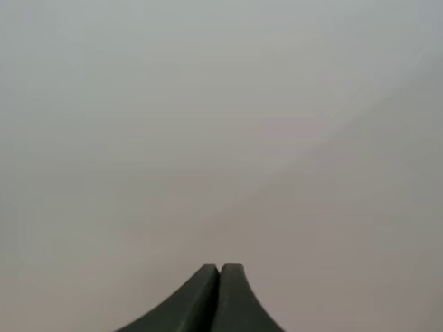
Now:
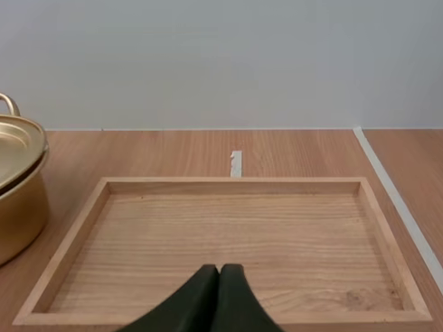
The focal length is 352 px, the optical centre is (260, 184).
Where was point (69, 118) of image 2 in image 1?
out of view
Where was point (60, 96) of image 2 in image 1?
hidden
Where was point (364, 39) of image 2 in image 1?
[396, 299]
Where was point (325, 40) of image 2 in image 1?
[362, 299]
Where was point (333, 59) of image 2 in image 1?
[370, 312]
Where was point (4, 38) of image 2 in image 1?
[108, 293]
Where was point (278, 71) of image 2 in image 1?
[322, 320]
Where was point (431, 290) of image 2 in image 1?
out of view
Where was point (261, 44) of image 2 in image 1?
[308, 302]
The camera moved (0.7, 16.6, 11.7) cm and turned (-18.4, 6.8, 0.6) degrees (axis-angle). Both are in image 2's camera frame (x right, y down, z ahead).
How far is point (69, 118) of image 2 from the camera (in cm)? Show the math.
Same point in image 1: out of view, so can't triangulate
Estimated depth ≈ 46.6 cm
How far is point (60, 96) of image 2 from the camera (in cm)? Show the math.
Same point in image 1: hidden, so can't triangulate
Estimated depth ≈ 44.6 cm
